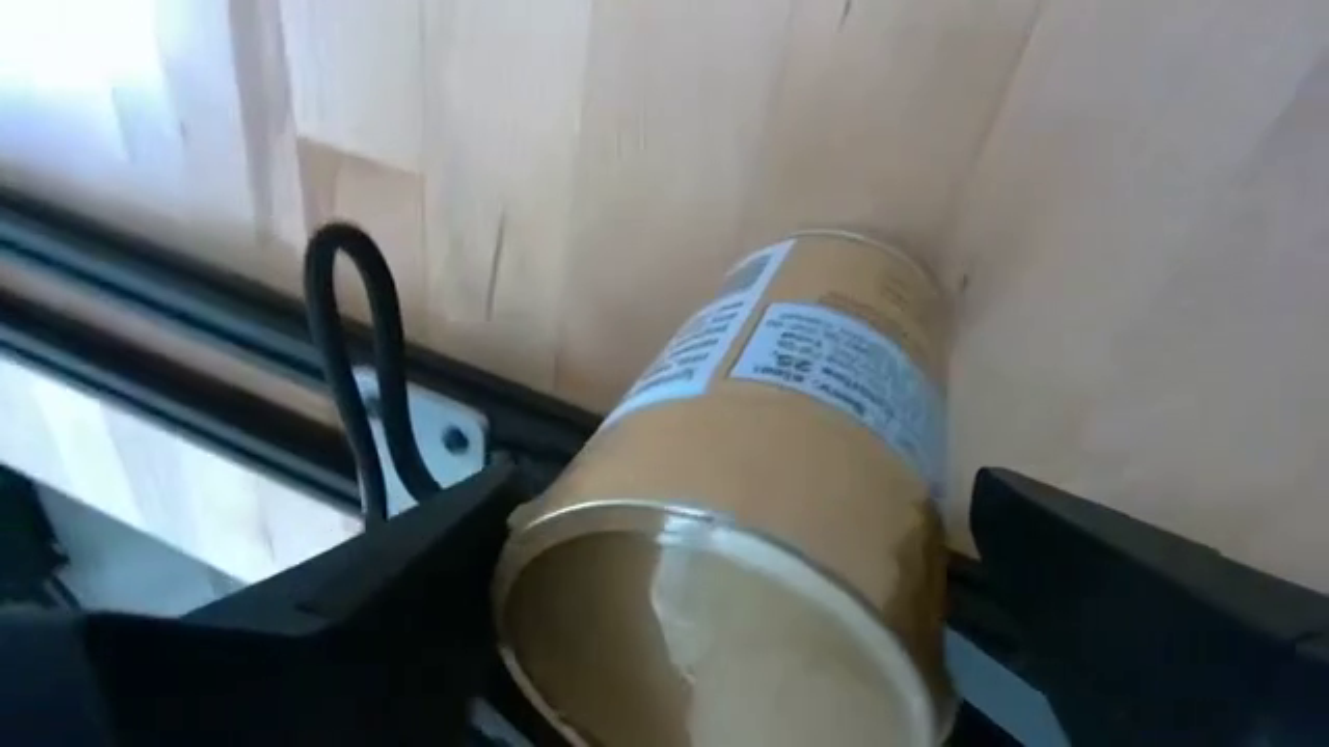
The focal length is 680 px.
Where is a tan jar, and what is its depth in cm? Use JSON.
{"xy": [758, 488], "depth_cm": 7.2}
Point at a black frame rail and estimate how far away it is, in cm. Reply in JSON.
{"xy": [210, 374], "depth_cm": 27.2}
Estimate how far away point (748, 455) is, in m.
0.076
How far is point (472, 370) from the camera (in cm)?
22.5
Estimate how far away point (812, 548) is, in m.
0.068
